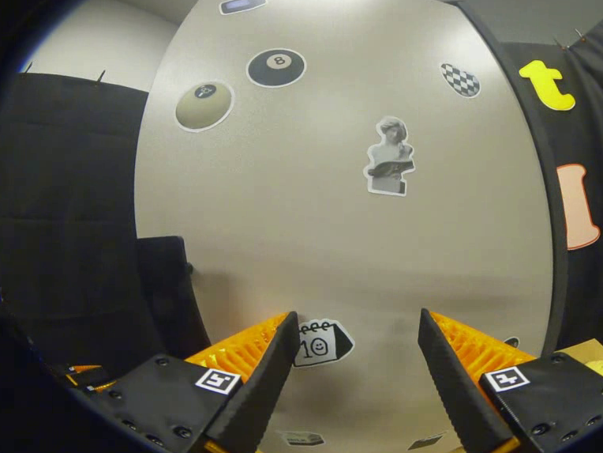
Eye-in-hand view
Q1. Where along the depth axis is the pale grey cabinet door seen at (x=339, y=236), counting from the camera, in cm? Answer in JSON.
A1. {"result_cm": 15}

Q2. what depth is the black-edged calendar-page sticker seen at (x=323, y=342) at
(in cm) Answer in JSON.
A2. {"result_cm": 15}

Q3. For this image, determine the depth of pixel (x=342, y=177). (in cm) Answer in JSON.
A3. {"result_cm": 16}

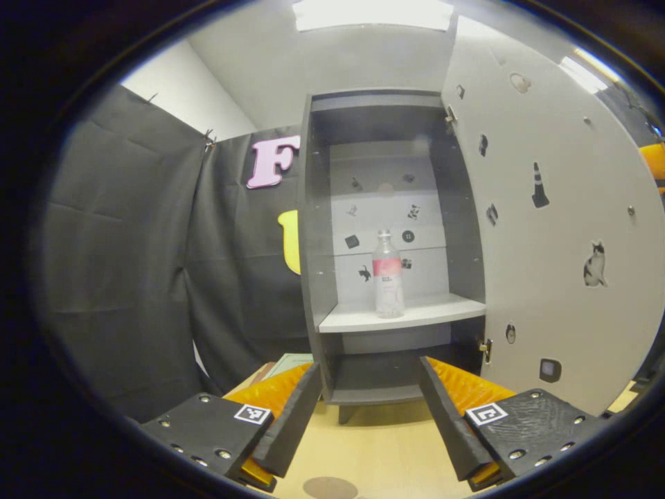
Q4. Where along the depth axis is pixel (x=429, y=384), counting from the camera, in cm? Answer in JSON.
A4. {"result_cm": 10}

Q5. what depth is pixel (x=402, y=208) at
(in cm) Answer in JSON.
A5. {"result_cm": 72}

Q6. For this image, determine the depth of pixel (x=281, y=179). (in cm) Answer in JSON.
A6. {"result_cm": 103}

